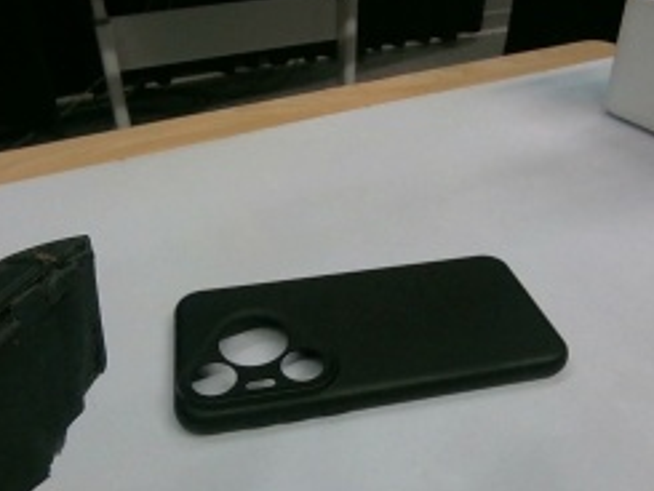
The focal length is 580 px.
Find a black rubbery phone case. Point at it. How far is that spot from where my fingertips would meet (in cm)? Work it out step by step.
Where the fingertips would meet: at (380, 279), depth ≈ 11.4 cm
Black rubbery phone case: at (436, 326), depth ≈ 25.4 cm
Ahead = object depth - fingertip depth = 25.4 - 11.4 = 14.0 cm
Right of the fingertips ≈ 3.6 cm
Down from the fingertips ≈ 3.0 cm
Distance = sqrt(ahead^2 + right^2 + down^2) = sqrt(14.0^2 + 3.6^2 + 3.0^2) = 14.8 cm
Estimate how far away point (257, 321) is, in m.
0.257
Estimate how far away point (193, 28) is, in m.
1.694
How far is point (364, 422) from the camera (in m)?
0.225
